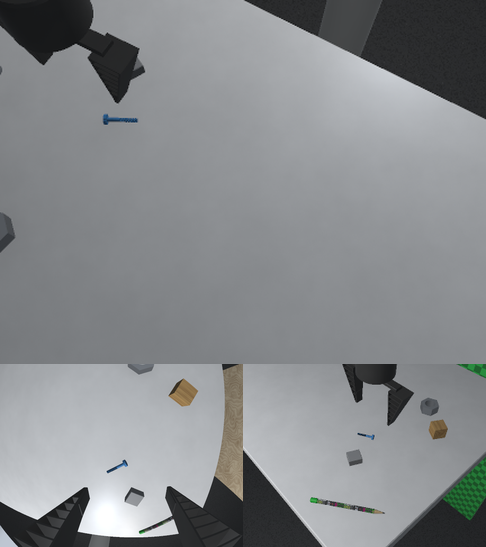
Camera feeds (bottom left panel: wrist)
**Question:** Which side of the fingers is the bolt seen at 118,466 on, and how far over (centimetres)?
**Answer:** left by 1.5 cm

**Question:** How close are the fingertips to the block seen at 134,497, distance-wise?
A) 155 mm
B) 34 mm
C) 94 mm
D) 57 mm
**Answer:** C) 94 mm

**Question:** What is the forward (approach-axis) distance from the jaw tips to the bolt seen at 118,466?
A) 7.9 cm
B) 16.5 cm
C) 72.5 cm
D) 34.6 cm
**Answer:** A) 7.9 cm

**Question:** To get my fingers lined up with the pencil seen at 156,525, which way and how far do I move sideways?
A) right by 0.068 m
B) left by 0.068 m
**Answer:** A) right by 0.068 m

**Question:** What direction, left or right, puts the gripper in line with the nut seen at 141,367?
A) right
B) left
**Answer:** A) right

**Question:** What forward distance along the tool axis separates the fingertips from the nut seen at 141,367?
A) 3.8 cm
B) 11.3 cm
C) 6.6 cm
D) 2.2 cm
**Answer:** C) 6.6 cm

